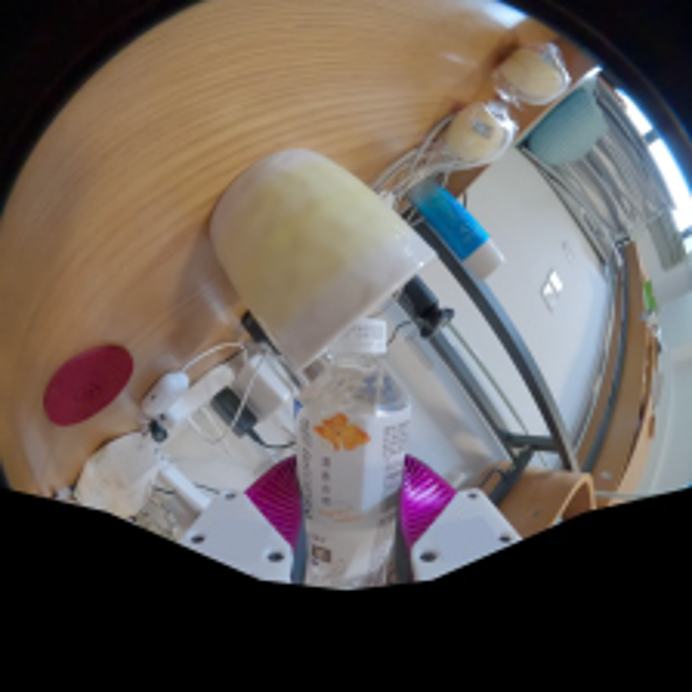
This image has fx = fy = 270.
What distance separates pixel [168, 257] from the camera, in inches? 4.2 in
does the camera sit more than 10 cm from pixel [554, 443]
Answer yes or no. yes
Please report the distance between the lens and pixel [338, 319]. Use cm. 8.9 cm
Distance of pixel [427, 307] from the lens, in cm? 32.7 cm
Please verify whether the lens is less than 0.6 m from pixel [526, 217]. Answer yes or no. no
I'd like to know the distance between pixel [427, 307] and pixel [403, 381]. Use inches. 8.6 in
